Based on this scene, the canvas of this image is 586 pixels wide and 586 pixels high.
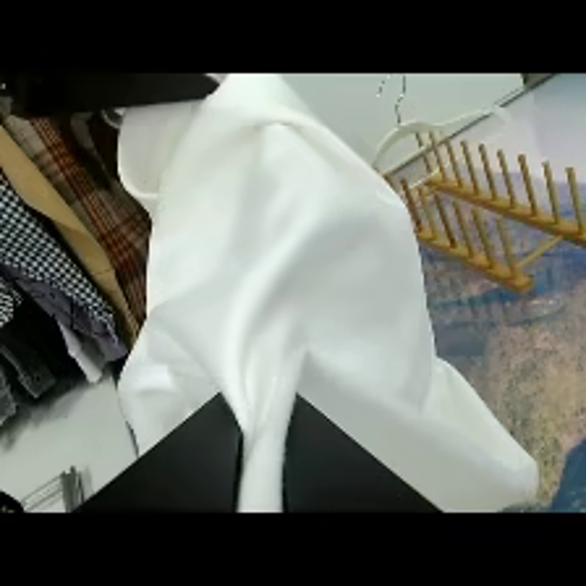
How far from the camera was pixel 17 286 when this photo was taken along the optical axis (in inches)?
35.79

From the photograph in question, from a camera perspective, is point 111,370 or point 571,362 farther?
point 111,370

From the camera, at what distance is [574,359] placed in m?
0.564

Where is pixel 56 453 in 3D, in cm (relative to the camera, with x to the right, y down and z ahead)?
(-29.2, 19.0, 88.4)

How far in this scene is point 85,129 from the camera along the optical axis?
933mm

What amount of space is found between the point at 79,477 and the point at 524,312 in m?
0.596

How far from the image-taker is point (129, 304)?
910mm

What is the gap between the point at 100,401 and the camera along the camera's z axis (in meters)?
0.949

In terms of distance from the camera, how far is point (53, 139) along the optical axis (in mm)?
866

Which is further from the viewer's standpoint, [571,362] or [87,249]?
[87,249]

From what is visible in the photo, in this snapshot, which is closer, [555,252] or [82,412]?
[555,252]

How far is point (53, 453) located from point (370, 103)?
74.7 centimetres

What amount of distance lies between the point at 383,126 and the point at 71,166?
0.511 metres

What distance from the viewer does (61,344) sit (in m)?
0.987

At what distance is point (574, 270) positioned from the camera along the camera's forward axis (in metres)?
0.648

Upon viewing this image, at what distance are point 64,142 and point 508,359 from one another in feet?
2.215

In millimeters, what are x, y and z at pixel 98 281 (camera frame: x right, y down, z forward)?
(-233, -65, 893)

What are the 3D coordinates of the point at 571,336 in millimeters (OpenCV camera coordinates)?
(308, 11, 585)

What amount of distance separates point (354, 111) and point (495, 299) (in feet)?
1.528

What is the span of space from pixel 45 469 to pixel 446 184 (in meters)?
0.694

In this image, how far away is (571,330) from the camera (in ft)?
1.933
